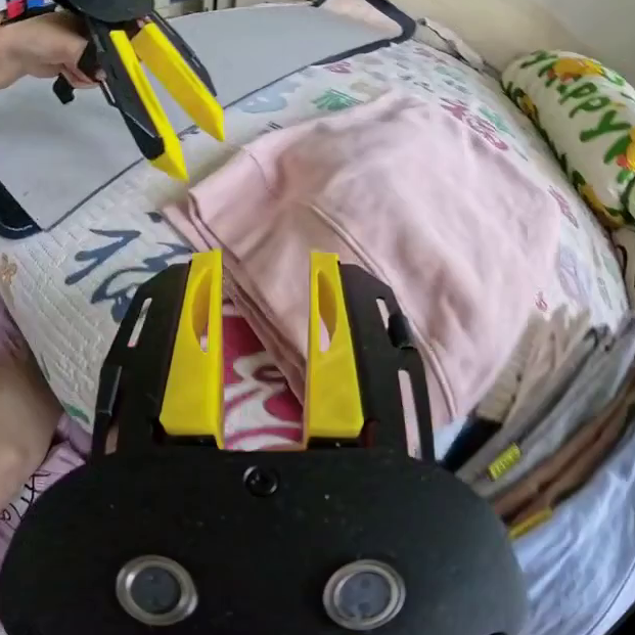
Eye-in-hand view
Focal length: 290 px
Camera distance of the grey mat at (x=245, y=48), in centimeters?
The grey mat at (x=245, y=48) sits about 42.8 cm away.
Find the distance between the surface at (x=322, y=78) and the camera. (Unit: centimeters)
Its depth is about 48.6 cm.
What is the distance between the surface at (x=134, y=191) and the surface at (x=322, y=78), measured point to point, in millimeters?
Just about 501 mm.
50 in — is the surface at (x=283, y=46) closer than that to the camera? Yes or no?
Yes.
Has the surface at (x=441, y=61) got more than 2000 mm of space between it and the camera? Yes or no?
No.
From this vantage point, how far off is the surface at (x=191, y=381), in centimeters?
Somewhere near 6.9 cm.
